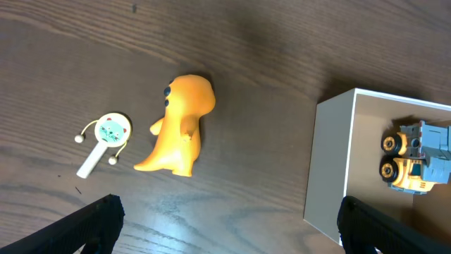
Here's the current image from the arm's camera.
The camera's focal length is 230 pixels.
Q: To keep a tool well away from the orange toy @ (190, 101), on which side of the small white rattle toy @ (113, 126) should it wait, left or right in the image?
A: left
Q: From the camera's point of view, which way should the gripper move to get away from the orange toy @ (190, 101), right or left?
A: right
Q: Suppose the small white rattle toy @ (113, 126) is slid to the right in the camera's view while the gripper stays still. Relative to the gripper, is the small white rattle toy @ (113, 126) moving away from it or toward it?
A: toward it
